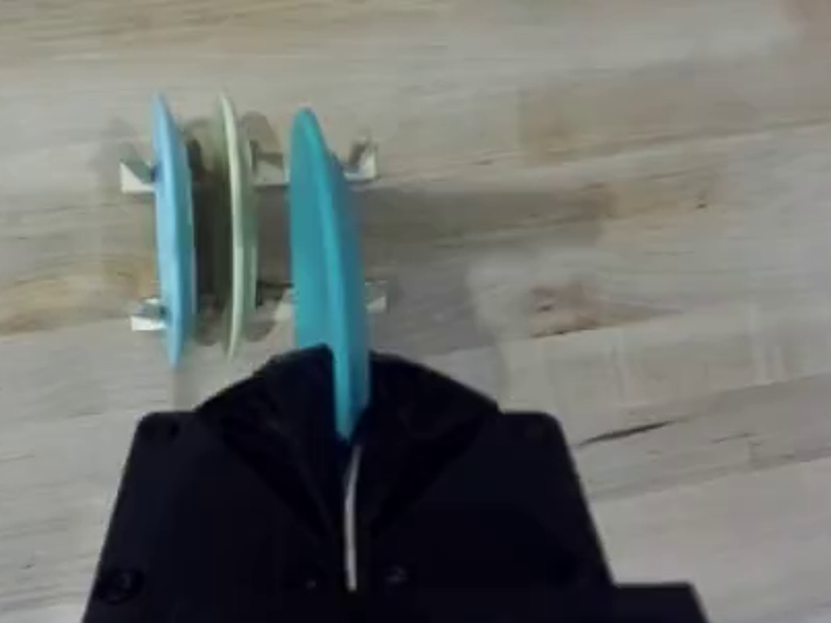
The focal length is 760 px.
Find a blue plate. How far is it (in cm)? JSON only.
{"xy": [174, 205], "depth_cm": 26.9}
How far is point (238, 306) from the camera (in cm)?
29.4
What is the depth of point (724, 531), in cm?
40.8
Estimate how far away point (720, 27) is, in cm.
41.5
